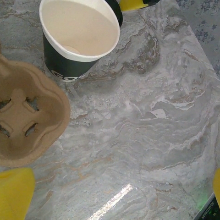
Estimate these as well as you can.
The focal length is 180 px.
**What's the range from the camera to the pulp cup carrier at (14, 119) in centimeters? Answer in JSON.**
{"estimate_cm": 23.5}

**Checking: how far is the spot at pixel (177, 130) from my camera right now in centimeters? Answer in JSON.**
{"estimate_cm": 35.6}

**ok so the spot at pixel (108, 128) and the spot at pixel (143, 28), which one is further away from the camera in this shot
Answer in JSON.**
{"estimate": "spot at pixel (143, 28)"}

